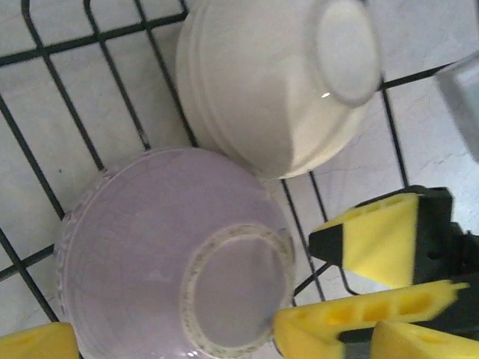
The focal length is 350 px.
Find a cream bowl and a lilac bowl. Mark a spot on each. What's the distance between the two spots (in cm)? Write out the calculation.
Cream bowl: pixel (269, 76), depth ~ 14.9 cm
Lilac bowl: pixel (138, 262), depth ~ 12.0 cm
Gap across the image ~ 9.1 cm
Depth gap = 14.9 - 12.0 = 2.9 cm
Distance = sqrt(gap across the image**2 + depth gap**2) = sqrt(9.1**2 + 2.9**2) = 9.6 cm
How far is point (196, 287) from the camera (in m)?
0.119
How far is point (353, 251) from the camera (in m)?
0.199
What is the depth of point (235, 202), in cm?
13.5
